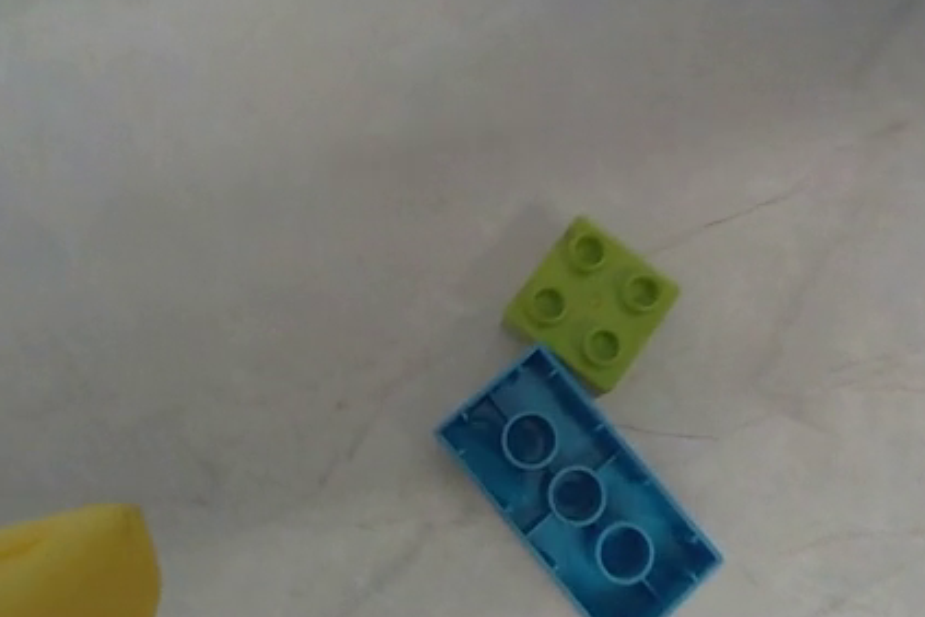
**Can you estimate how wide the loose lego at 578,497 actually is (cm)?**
3.0 centimetres

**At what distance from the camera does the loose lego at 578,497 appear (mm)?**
192 millimetres

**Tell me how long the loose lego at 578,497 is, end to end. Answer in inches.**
2.5 inches

